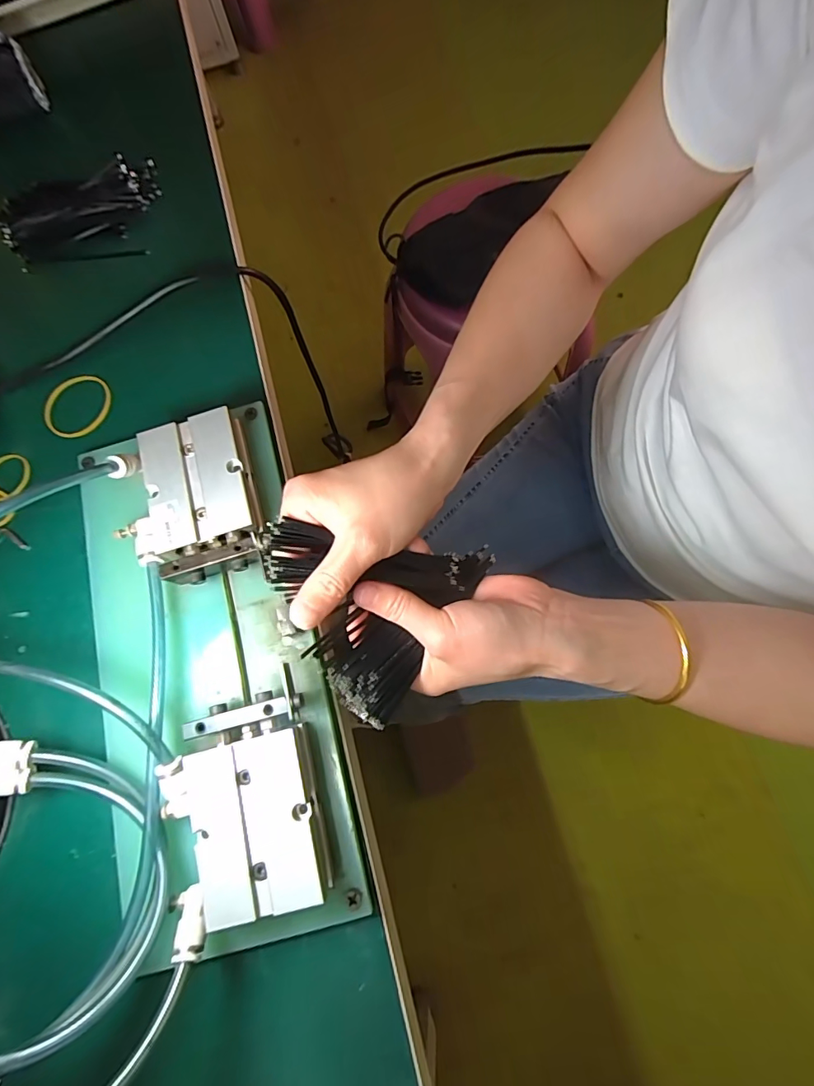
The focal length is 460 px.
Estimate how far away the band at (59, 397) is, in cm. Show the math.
Opposite edges: (43, 408), (112, 408)
Actual span: about 4.6 cm
Span in pixels = 112 - 43 = 69 px
Distance = focal length * actual span / span in pixels = 460 * 4.6 / 69 = 30.7 cm
